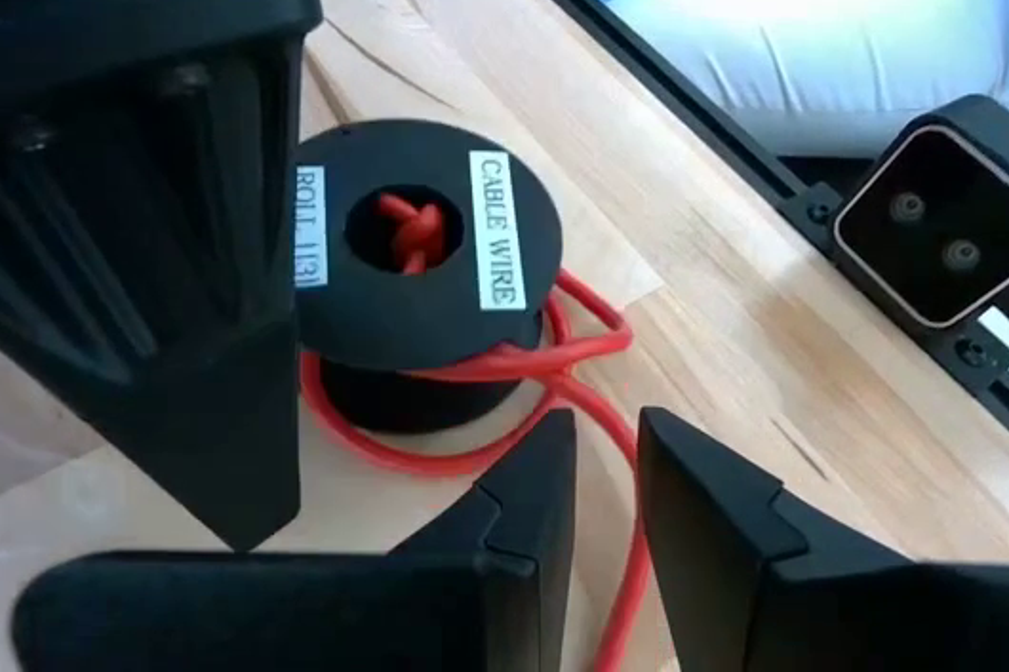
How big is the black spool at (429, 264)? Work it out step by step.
Real span ≈ 7.3 cm
Edge pixels: (429, 122), (429, 431)
Apparent span = 431 − 122 = 309 px
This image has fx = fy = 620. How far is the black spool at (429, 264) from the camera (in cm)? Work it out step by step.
Distance = focal length × real span / apparent span = 620 × 7.3 / 309 = 14.6 cm
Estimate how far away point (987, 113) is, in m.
0.154
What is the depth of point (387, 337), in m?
0.117
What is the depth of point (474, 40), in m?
0.234
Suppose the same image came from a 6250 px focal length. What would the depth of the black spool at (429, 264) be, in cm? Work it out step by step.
Distance = focal length × real span / apparent span = 6250 × 7.3 / 309 = 147.7 cm
